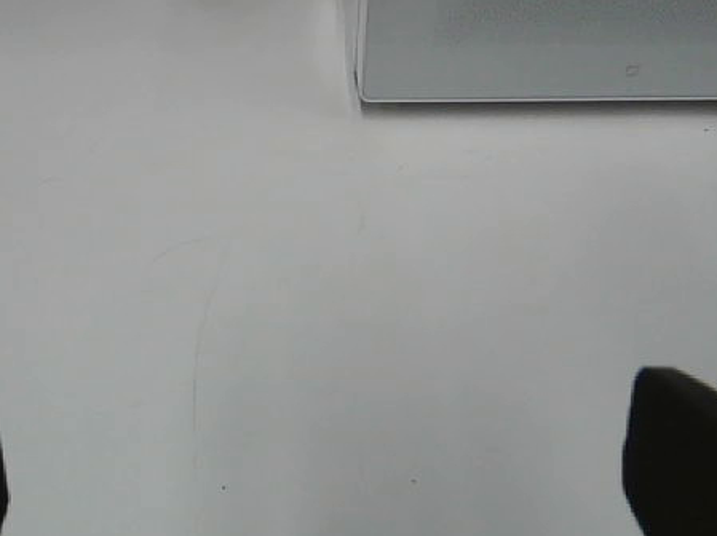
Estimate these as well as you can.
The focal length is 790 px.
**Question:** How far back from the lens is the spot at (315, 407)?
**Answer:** Approx. 410 mm

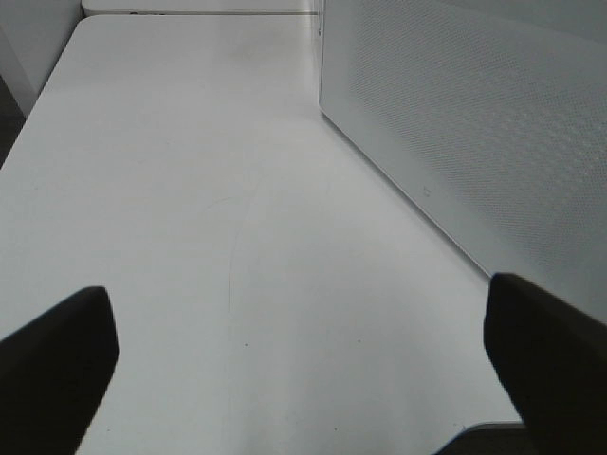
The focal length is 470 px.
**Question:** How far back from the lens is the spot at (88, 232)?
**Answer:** Approx. 460 mm

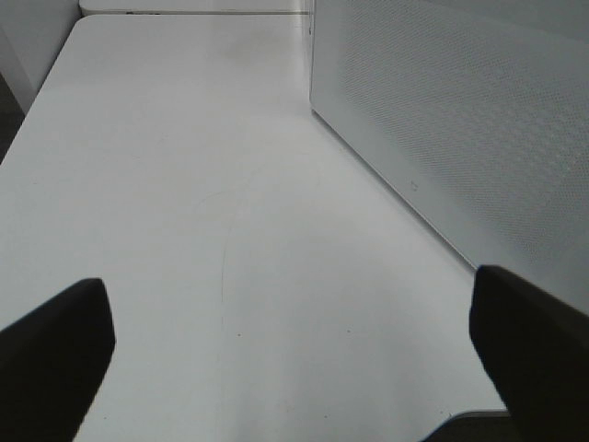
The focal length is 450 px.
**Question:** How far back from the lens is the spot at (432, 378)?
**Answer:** Approx. 362 mm

